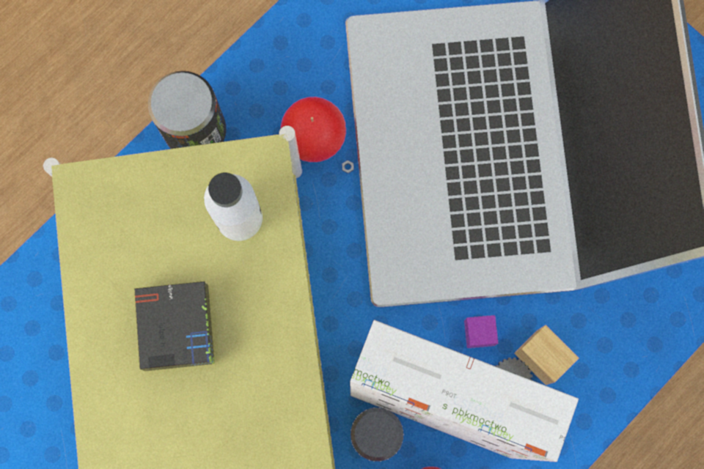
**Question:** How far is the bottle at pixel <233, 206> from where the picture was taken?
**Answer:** 99 centimetres

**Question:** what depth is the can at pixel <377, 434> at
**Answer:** 108 centimetres

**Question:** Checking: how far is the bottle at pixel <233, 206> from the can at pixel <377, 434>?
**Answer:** 28 centimetres

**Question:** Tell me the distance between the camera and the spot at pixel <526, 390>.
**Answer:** 95 centimetres

